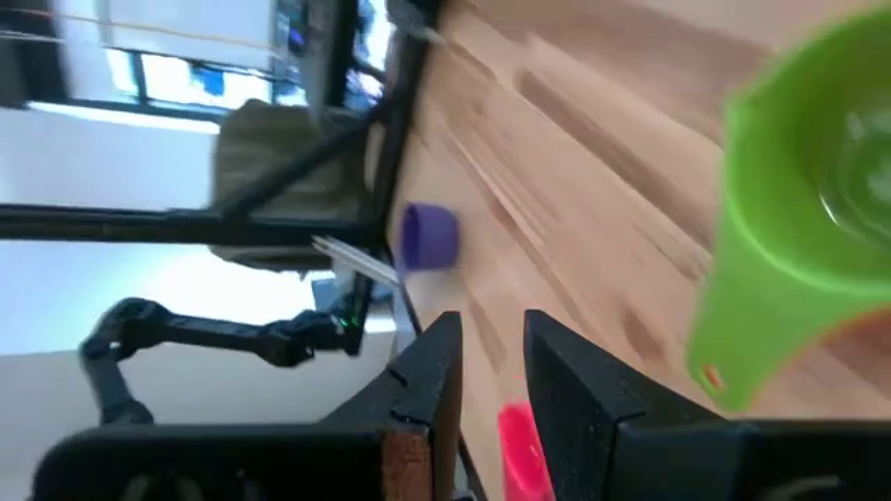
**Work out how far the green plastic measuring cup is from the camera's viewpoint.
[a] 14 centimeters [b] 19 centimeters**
[a] 14 centimeters

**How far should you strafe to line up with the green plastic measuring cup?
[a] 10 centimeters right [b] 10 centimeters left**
[a] 10 centimeters right

